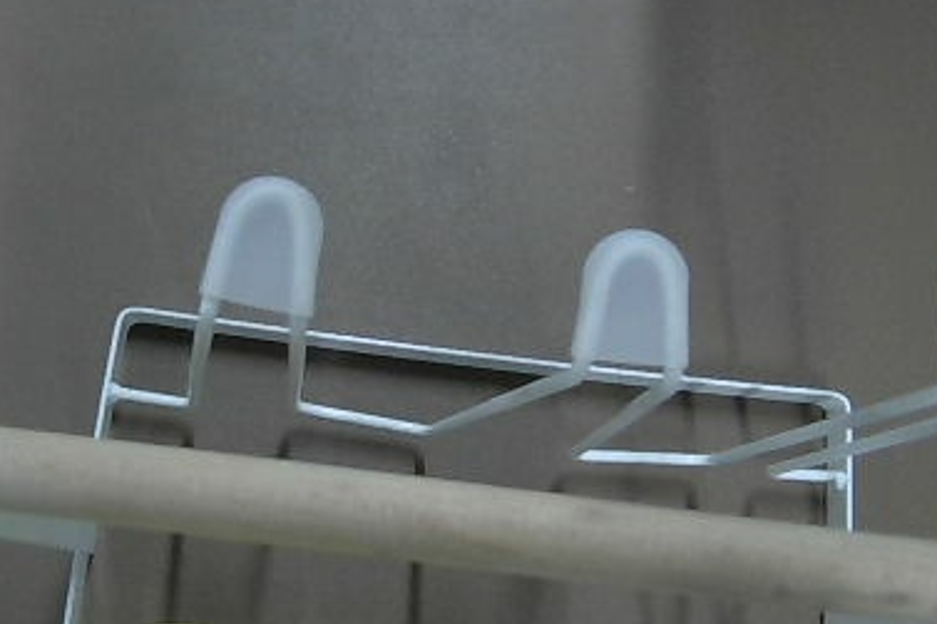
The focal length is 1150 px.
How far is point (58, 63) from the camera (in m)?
0.38
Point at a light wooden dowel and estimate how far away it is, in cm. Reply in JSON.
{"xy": [329, 508], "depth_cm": 18.2}
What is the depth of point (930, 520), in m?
0.36
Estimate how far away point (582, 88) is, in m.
0.39
